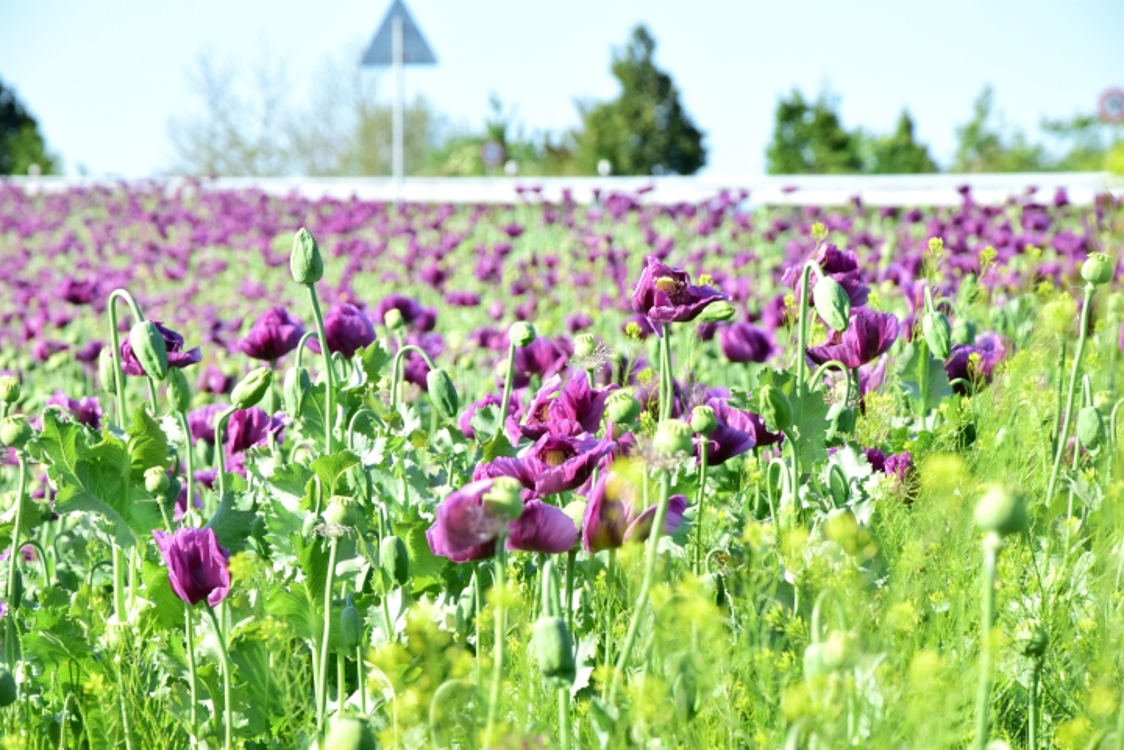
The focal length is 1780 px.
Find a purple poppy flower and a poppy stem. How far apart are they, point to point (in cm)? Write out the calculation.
Purple poppy flower: pixel (623, 514), depth: about 111.6 cm
Poppy stem: pixel (1070, 397), depth: about 139.8 cm
Gap in the image plane: about 36.8 cm
Depth gap = 139.8 - 111.6 = 28.2 cm
Total distance = sqrt(gap in the image plane^2 + depth gap^2) = sqrt(36.8^2 + 28.2^2) = 46.4 cm
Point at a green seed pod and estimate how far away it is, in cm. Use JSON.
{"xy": [553, 650], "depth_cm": 99.6}
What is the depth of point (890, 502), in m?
1.292
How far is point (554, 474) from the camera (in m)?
1.131
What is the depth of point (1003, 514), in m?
0.945
